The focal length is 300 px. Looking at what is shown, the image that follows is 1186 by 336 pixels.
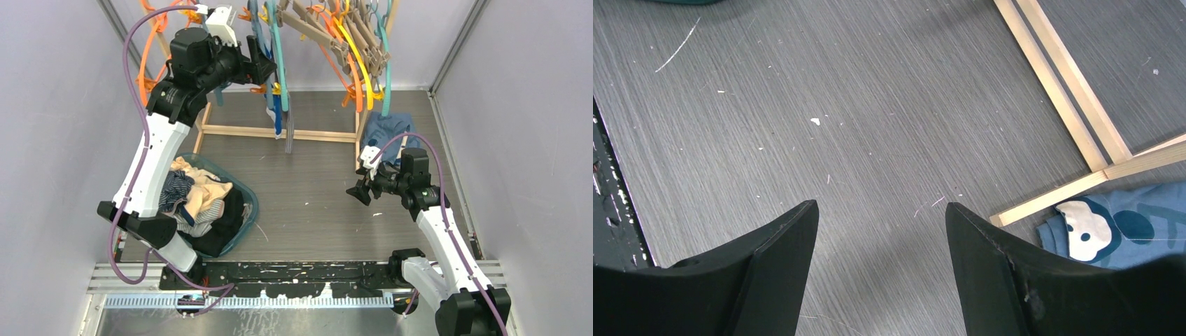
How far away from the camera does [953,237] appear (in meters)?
0.13

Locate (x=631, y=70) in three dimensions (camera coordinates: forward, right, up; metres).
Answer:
(0.318, -0.270, 0.107)

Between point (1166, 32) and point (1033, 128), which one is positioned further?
point (1166, 32)

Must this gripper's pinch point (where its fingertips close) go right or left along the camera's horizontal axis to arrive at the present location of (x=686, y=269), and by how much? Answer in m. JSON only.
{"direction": "left", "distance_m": 0.042}

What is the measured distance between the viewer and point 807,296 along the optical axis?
280 millimetres

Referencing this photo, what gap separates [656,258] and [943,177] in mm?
286

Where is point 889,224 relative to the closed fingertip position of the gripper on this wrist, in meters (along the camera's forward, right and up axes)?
(0.153, 0.007, -0.034)

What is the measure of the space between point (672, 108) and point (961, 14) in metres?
0.35

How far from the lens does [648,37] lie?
1.081 feet

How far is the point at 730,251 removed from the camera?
8.4 cm

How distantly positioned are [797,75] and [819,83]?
1.01 inches

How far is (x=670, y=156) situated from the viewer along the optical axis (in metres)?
0.30

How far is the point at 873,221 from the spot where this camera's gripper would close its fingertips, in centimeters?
15.6

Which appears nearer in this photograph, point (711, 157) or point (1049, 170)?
point (711, 157)

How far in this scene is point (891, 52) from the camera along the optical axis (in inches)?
13.81

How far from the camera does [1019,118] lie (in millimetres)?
344

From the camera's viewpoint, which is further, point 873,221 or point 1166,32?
point 1166,32

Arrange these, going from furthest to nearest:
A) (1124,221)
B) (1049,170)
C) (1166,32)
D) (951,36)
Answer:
(1166,32) > (951,36) > (1049,170) > (1124,221)

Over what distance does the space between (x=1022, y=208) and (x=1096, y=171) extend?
0.10 metres

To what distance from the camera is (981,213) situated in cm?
31.3

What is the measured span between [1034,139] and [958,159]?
0.307 ft

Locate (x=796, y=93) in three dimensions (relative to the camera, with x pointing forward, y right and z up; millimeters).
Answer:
(328, -97, 85)

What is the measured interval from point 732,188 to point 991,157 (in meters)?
0.27

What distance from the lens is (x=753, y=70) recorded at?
331mm

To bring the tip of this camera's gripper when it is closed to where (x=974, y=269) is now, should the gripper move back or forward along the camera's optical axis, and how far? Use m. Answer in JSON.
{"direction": "back", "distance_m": 0.046}

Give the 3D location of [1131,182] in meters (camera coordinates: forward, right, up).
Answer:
(0.332, 0.273, -0.011)

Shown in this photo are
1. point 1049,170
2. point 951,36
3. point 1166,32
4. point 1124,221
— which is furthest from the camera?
point 1166,32
